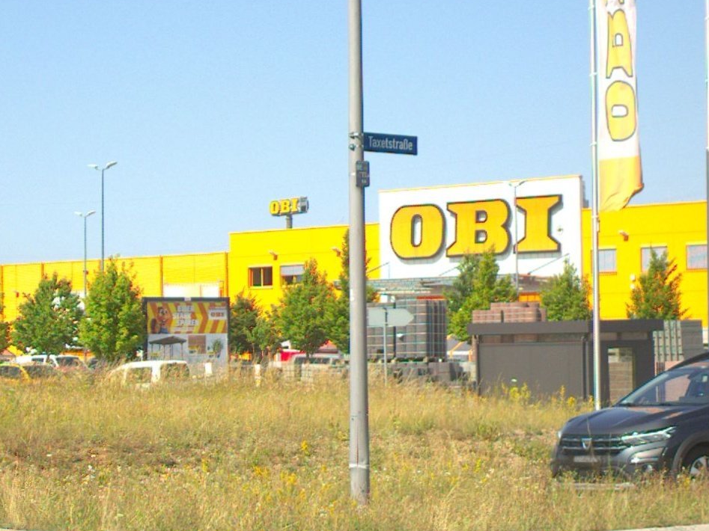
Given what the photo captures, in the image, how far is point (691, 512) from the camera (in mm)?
21016

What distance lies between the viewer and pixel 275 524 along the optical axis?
17977 millimetres

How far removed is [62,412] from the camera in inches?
1240

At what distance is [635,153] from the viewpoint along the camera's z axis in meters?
41.6

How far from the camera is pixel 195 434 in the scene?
31657mm

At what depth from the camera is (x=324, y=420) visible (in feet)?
109

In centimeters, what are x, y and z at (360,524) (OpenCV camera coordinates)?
(4, 180, 1792)

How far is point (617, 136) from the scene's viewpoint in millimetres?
42112

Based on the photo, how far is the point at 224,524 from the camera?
18155mm

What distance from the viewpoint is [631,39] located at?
4186cm
